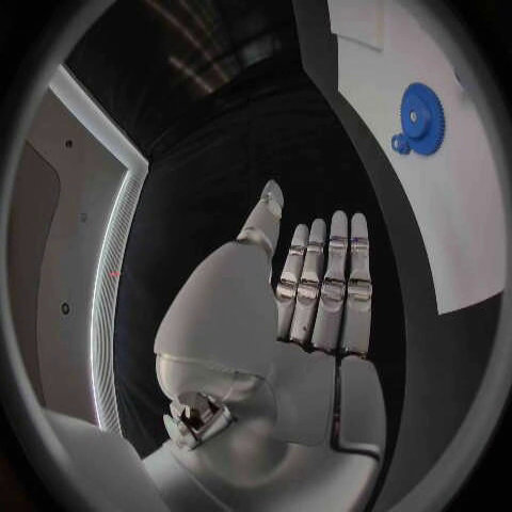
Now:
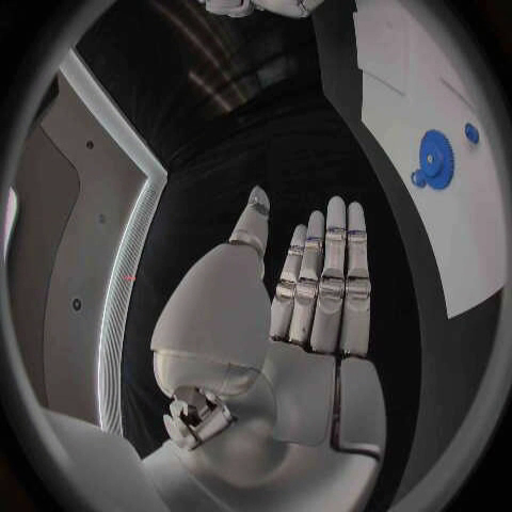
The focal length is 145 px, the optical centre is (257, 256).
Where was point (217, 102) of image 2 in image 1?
[198, 85]
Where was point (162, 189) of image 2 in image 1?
[144, 179]
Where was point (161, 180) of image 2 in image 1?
[142, 170]
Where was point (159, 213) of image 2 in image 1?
[142, 205]
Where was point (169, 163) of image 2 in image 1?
[149, 152]
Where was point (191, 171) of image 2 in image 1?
[172, 158]
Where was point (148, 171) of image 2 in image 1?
[129, 162]
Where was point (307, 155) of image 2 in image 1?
[291, 135]
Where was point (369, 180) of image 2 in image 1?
[355, 160]
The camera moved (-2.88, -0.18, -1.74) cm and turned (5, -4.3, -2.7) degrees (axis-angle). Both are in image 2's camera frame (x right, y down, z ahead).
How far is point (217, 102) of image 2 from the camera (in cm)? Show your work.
Match in image 1: (198, 85)
Lens distortion: too large to triangulate
Depth by eye ~ 99.8 cm
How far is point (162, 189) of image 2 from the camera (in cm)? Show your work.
Match in image 1: (144, 179)
Lens distortion: too large to triangulate
Depth by eye ~ 152.5 cm
